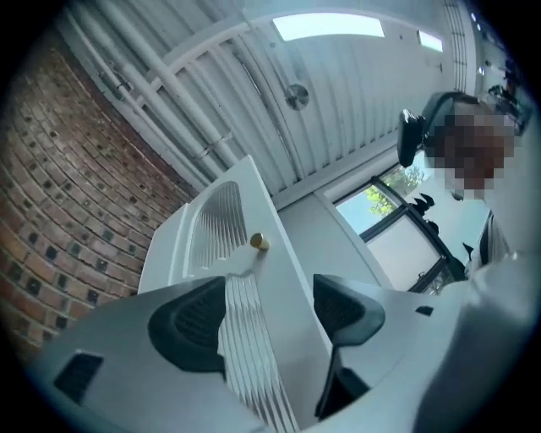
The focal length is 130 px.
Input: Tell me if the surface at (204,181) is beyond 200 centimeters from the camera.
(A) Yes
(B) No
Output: (B) No
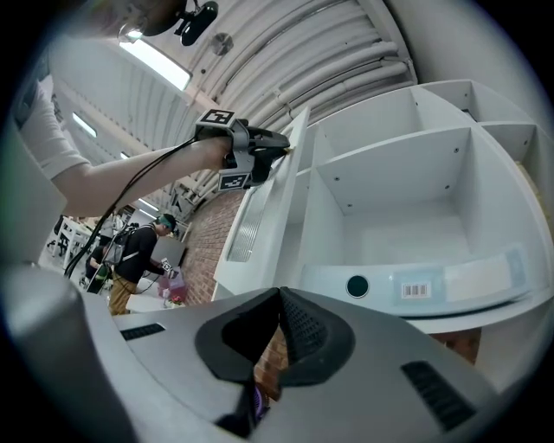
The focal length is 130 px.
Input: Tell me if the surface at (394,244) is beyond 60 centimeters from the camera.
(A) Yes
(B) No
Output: (B) No
